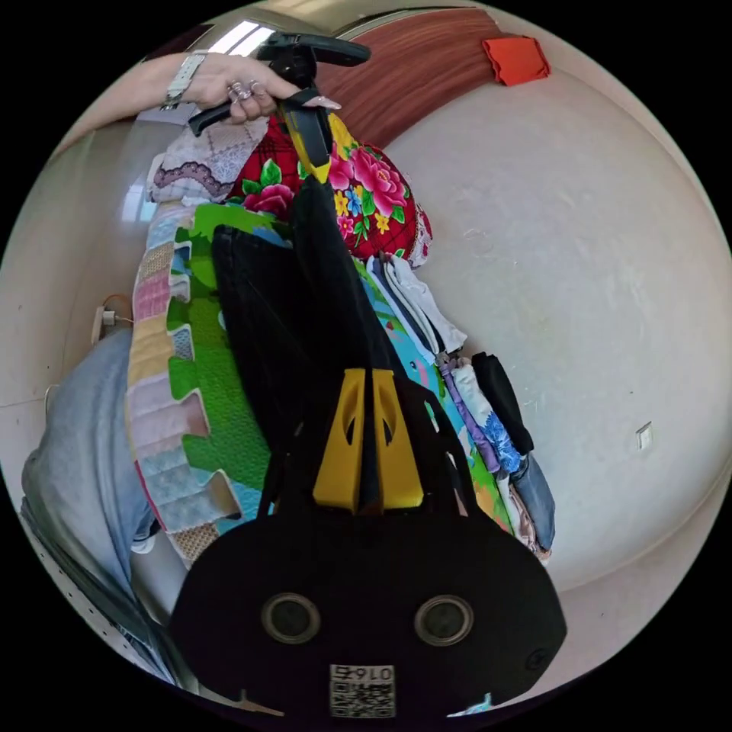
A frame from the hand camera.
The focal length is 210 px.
In camera coordinates, the point at <420, 267> has a depth of 1.22 m.
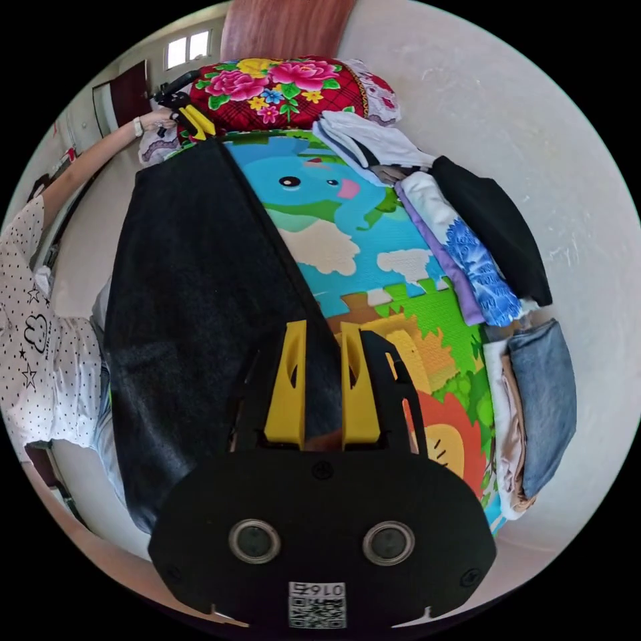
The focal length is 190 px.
In camera coordinates, the point at <423, 370> has a depth of 0.32 m.
